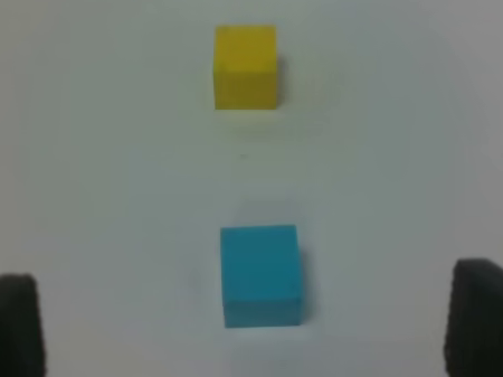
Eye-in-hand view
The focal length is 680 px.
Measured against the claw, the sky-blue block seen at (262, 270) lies right.
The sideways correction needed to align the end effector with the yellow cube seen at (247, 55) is 27 millimetres to the right.
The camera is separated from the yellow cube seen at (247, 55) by 431 millimetres.
